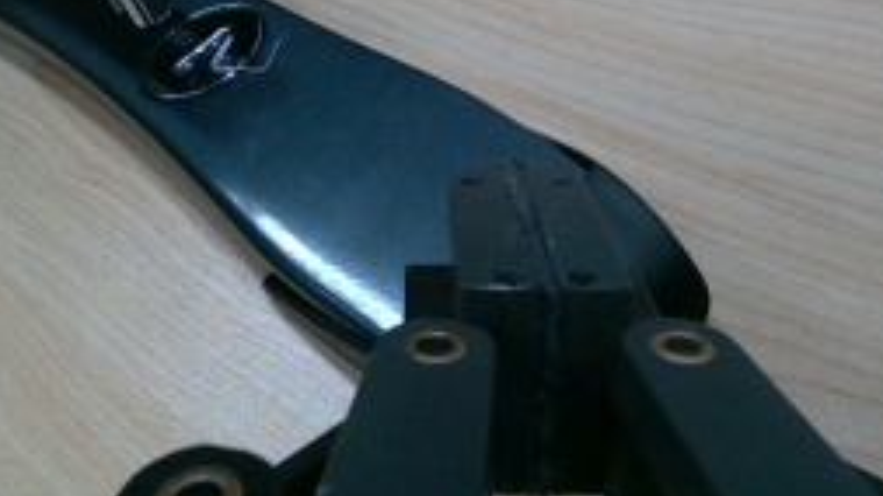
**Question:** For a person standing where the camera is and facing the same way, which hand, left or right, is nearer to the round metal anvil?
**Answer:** left

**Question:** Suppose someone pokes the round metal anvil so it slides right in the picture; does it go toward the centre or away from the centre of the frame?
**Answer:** toward the centre

